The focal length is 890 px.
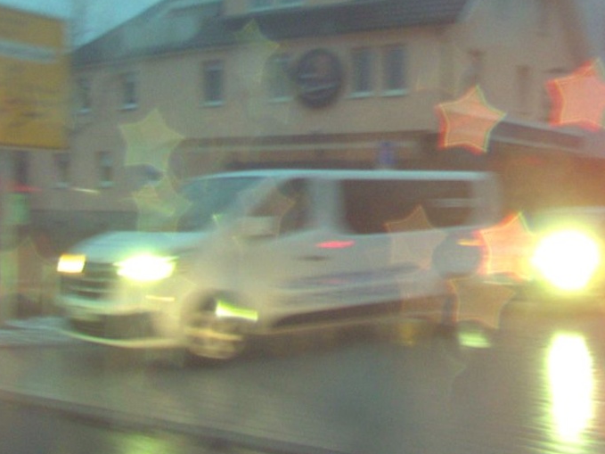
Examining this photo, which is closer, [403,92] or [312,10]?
[403,92]

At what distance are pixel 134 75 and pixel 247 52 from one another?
198 inches

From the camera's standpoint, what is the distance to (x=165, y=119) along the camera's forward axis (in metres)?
29.0

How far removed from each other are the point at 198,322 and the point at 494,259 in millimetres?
4396

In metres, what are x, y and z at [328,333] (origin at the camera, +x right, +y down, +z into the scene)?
(0.27, 1.14, 9.97)

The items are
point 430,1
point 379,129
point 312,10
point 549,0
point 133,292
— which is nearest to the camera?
point 133,292

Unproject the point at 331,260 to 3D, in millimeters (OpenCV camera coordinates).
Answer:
(290, 330, 9431)

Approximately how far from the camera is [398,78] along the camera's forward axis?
2887cm

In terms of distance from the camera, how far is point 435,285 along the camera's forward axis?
10472mm

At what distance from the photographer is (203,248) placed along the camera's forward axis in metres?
8.43

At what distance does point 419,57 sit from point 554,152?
4.66 metres

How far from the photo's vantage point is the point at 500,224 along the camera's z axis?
1113 centimetres

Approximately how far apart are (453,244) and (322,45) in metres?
16.4

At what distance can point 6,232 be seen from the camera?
14560mm

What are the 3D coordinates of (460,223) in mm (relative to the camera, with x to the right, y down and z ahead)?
(1852, -51, 10798)

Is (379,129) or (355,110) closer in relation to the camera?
(379,129)

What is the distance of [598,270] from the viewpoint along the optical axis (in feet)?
44.1

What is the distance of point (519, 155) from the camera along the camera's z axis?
2662 cm

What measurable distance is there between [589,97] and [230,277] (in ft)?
103

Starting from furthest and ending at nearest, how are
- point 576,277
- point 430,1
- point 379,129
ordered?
point 430,1, point 379,129, point 576,277

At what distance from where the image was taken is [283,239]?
903 cm

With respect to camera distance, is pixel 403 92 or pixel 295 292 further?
pixel 403 92

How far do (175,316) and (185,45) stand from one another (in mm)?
21095
